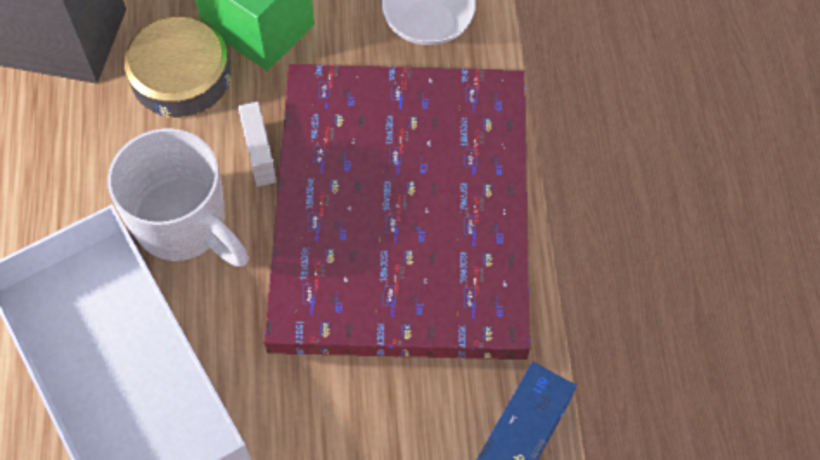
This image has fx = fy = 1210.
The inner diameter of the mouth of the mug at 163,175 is 7.8 centimeters.
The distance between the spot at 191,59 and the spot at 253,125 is 8.5 centimeters.
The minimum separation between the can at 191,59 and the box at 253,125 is 3.3 centimeters.
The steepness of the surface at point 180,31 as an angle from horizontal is 0 deg.
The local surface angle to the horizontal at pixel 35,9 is 90 deg.
